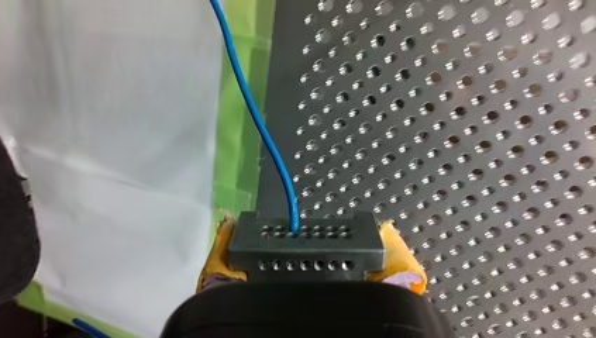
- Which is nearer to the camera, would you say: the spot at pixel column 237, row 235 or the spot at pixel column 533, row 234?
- the spot at pixel column 237, row 235
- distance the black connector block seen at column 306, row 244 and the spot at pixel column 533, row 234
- approx. 24.2 centimeters
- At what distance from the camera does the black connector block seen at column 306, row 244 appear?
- approx. 11.4 centimeters
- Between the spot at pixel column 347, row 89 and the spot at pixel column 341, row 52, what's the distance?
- approx. 2.6 centimeters
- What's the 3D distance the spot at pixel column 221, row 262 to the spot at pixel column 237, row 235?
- approx. 0.8 centimeters
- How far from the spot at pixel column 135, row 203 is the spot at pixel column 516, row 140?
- approx. 34.9 centimeters
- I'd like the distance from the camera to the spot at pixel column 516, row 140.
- approx. 27.9 centimeters
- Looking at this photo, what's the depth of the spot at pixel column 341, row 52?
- approx. 30.2 centimeters
